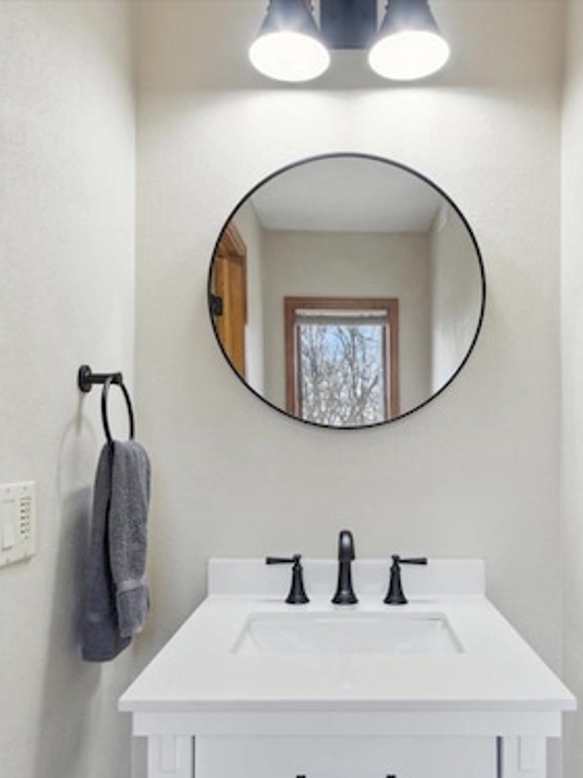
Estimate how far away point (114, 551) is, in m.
1.203
